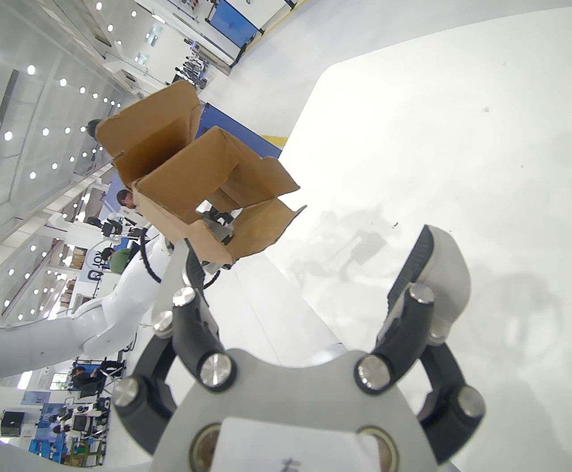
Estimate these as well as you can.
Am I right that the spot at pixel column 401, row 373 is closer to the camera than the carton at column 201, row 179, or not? Yes
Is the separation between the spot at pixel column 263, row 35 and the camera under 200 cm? No
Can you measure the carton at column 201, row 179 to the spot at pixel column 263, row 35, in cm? 557.3
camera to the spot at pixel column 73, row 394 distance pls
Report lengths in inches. 134.6
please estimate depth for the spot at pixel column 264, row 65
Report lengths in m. 3.564
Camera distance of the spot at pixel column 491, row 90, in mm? 305
